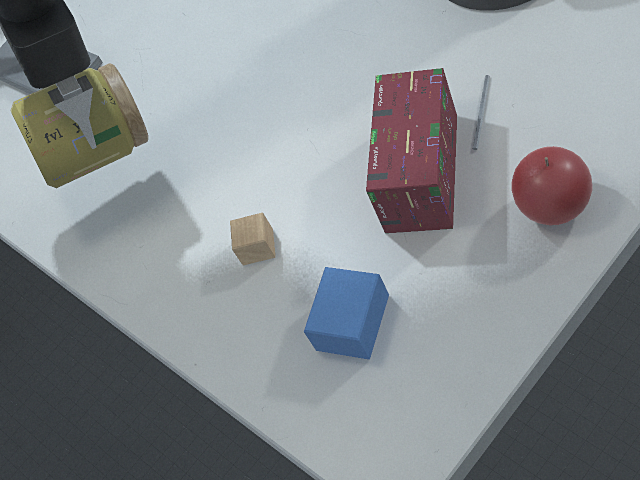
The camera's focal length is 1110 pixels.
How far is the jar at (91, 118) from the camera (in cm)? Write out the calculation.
Actual span ≈ 9.9 cm
Edge pixels: (29, 147), (133, 99)
Span in the image = √((133 − 29)² + (147 − 99)²) = 115 px
Distance from the camera = focal length × actual span / span in the image = 1110 × 9.9 / 115 = 95.6 cm
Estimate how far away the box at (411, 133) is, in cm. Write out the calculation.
Actual span ≈ 14.2 cm
Edge pixels: (408, 231), (414, 71)
Span in the image = √((414 − 408)² + (231 − 71)²) = 160 px
Distance from the camera = focal length × actual span / span in the image = 1110 × 14.2 / 160 = 98.5 cm
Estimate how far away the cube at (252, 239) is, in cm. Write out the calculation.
Actual span ≈ 4.2 cm
Edge pixels: (246, 216), (258, 261)
Span in the image = √((258 − 246)² + (261 − 216)²) = 47 px
Distance from the camera = focal length × actual span / span in the image = 1110 × 4.2 / 47 = 99.2 cm
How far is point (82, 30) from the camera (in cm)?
125.4
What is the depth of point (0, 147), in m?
1.194
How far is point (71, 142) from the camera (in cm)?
96.8
